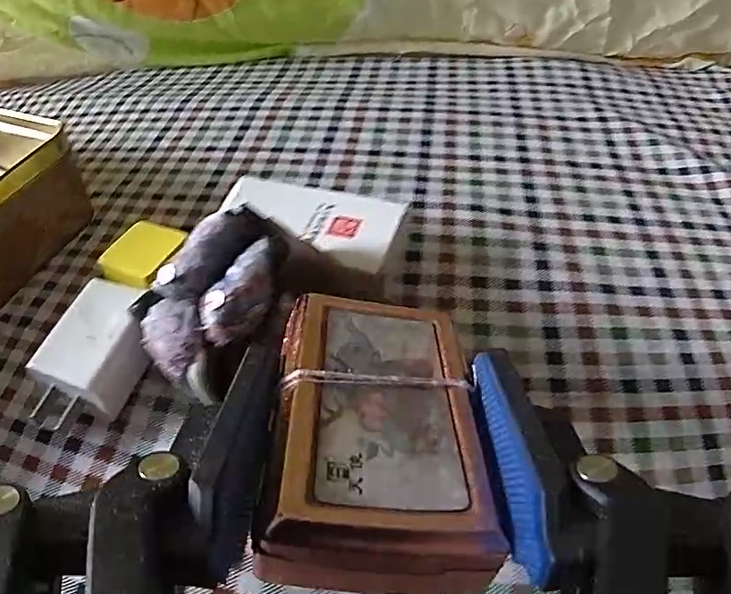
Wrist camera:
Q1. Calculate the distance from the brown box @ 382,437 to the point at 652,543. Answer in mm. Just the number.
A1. 53

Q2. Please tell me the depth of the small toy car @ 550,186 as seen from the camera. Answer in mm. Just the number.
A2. can't see any small toy car

